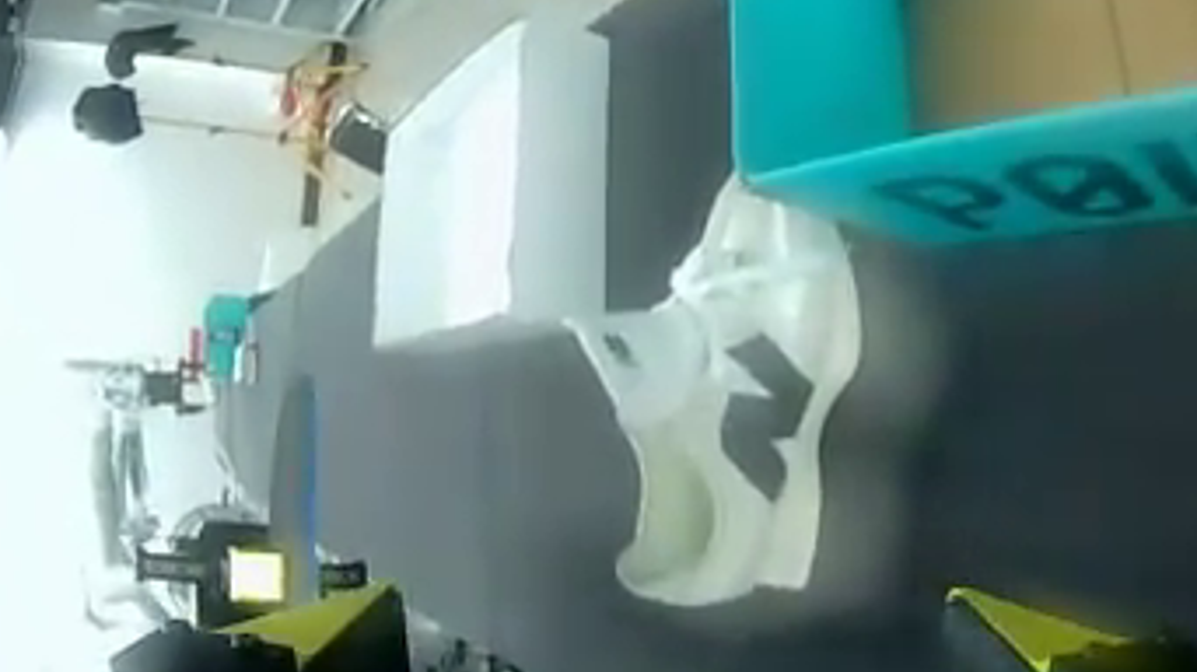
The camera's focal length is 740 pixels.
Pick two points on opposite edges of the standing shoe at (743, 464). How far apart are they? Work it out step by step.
Physical size ≈ 23.1 cm
Edges: (703, 238), (765, 589)
Apparent size = sqrt((765 - 703)^2 + (589 - 238)^2) = 356 px
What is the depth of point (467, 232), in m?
0.854
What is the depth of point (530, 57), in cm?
63.2
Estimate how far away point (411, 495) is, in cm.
103.9
